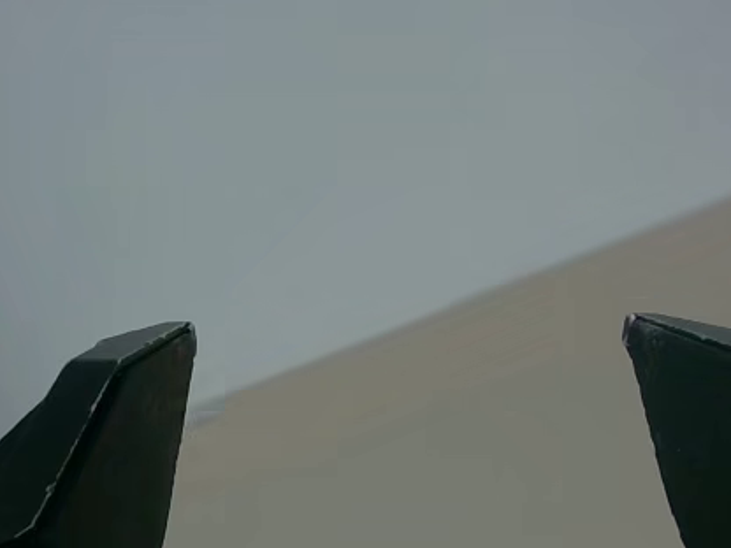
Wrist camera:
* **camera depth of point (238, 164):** 0.704 m
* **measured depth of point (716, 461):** 0.083 m
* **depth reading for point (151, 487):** 0.083 m
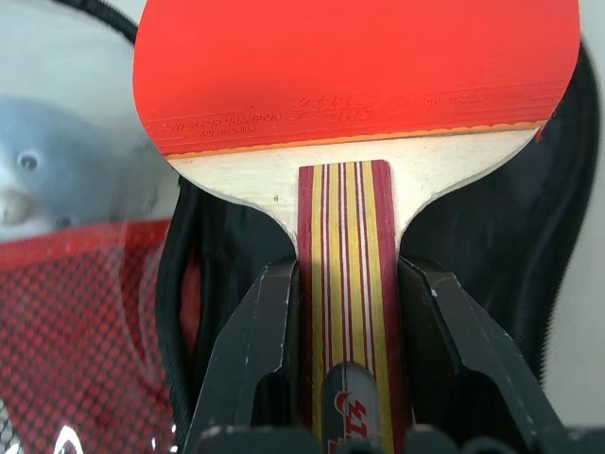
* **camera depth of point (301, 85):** 0.111 m
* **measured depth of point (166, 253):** 0.159 m
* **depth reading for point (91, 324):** 0.142 m
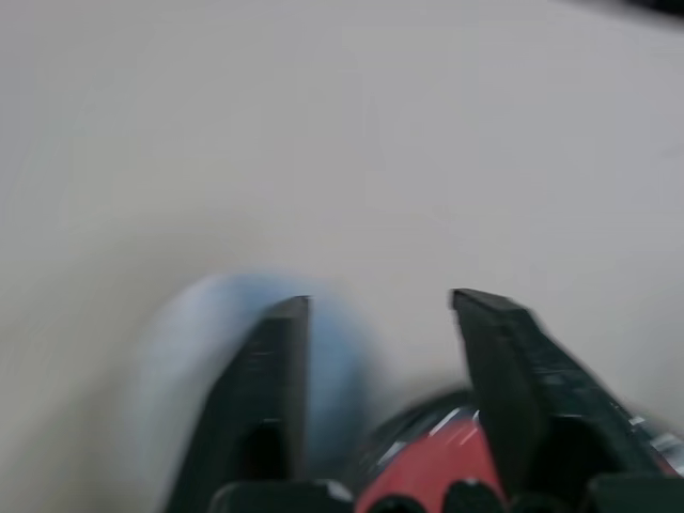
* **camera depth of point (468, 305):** 0.098 m
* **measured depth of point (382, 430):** 0.151 m
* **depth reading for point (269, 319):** 0.085 m
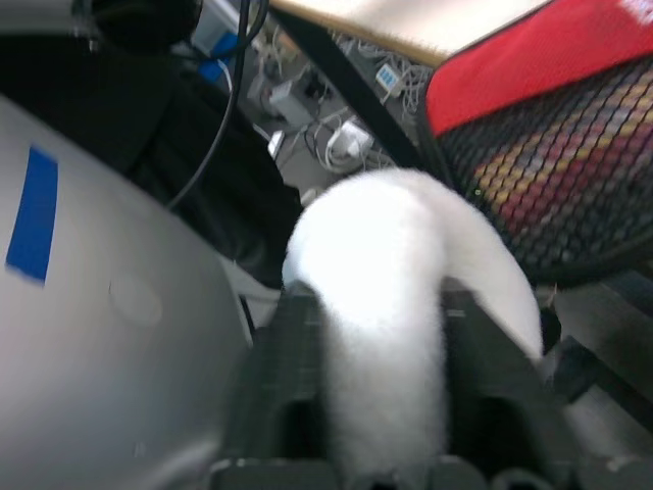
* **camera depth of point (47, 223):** 0.135 m
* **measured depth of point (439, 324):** 0.070 m
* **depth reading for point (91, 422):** 0.105 m
